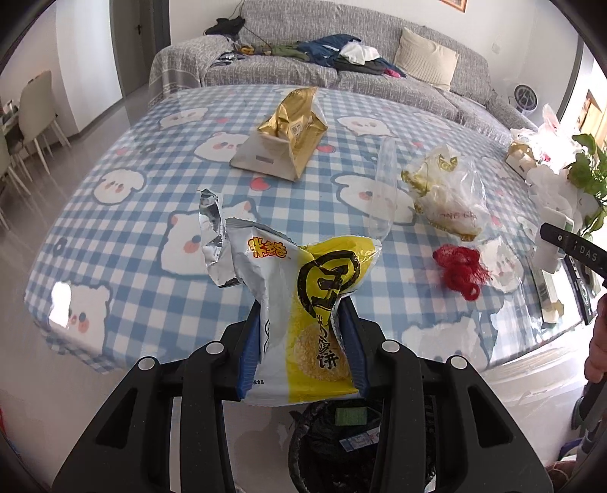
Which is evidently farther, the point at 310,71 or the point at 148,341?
the point at 310,71

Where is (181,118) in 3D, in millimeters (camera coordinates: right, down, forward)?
(-223, -243, 344)

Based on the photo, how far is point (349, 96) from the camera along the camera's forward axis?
0.456m

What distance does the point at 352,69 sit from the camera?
84.8cm

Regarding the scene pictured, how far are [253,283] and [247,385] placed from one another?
48 millimetres

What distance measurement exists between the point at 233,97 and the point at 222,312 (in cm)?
45.1

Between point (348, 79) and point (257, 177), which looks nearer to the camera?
point (257, 177)

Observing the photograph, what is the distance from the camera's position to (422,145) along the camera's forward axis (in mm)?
353

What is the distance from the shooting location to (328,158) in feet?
0.938

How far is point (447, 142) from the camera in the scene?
1.277 feet

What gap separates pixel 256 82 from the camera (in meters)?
0.834

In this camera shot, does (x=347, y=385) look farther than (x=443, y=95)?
No

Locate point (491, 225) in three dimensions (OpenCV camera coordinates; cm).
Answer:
(27.4, -3.4, 25.3)

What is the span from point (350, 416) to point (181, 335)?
48.1cm

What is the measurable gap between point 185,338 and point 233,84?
108.9 cm

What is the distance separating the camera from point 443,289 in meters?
0.190

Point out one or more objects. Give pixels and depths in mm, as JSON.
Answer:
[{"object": "crinkly yellow-and-silver snack bag", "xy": [303, 303], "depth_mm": 108}]

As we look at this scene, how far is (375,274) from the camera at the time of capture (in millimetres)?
194
